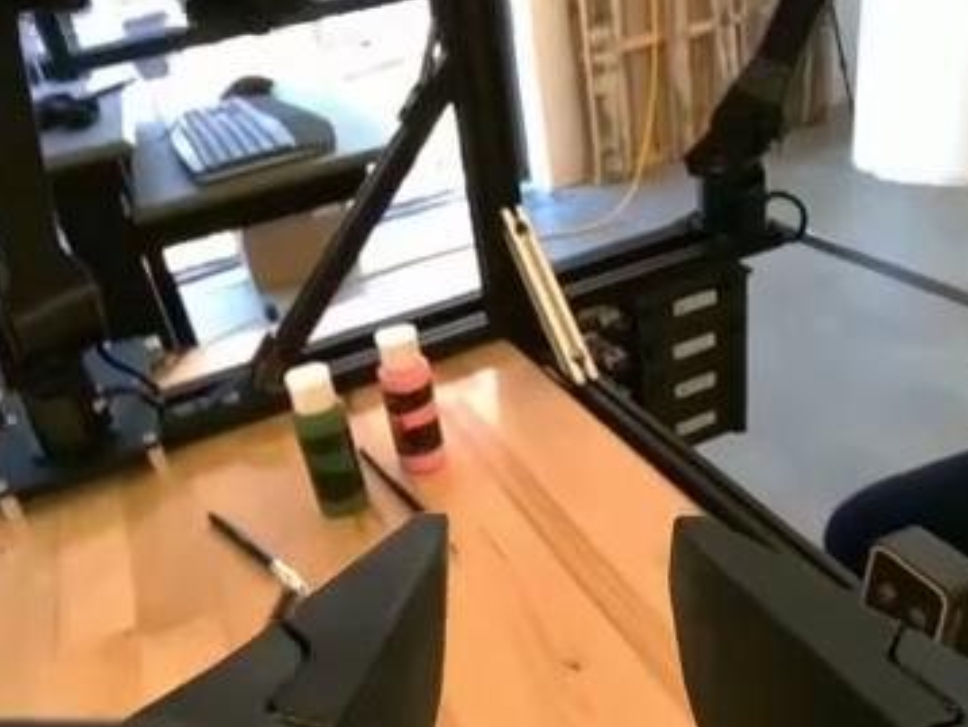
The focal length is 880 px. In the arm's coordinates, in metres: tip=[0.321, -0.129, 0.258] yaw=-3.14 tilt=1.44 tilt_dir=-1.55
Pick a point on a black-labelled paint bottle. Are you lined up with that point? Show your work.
Black-labelled paint bottle: at (320, 414)
Going straight down, the gripper lands: below the picture
Error right in the picture ~ -0.133 m
Error up in the picture ~ 0.383 m
Picture right, in the arm's axes = (cos(yaw), sin(yaw)) = (cos(-3.14), sin(-3.14)) = (-1.000, -0.002)
Picture up, in the arm's axes = (-sin(yaw), cos(yaw)) = (0.002, -1.000)
Move = error right * picture right + error up * picture up = -0.133 * (-1.000, -0.002) + 0.383 * (0.002, -1.000) = (0.134, -0.383) m
Target = tip + move = (0.321, -0.129) + (0.134, -0.383) = (0.455, -0.512) m
Length of the move = sqrt(0.134**2 + (-0.383)**2) = 0.406 m
Lined up (within 0.02 m)? 0.406 >= 0.02, so no
